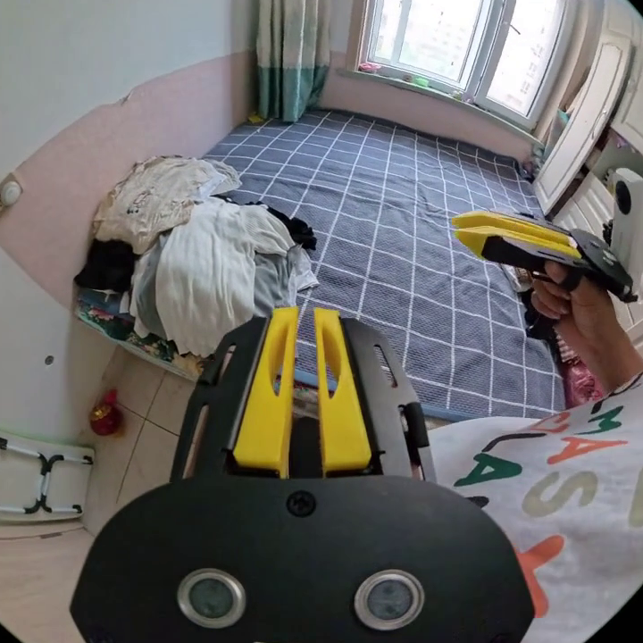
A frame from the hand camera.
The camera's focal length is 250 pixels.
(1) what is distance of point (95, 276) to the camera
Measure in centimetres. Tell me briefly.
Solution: 73.5 cm from the camera.
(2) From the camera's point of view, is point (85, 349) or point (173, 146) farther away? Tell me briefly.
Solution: Point (173, 146) is deeper.
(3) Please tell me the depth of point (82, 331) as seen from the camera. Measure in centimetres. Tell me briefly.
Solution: Looks like 82.6 cm.
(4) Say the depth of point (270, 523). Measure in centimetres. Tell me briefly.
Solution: 4.4 cm from the camera.
